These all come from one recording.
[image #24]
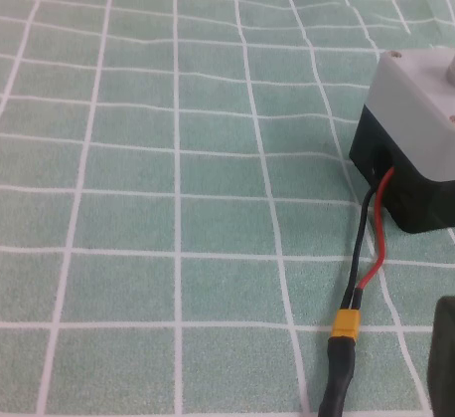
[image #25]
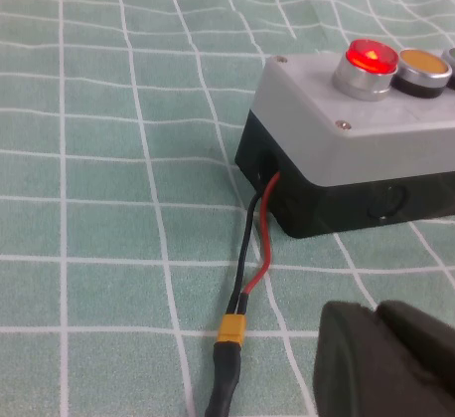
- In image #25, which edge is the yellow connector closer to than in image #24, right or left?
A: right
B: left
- B
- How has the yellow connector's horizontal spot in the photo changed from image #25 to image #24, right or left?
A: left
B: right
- B
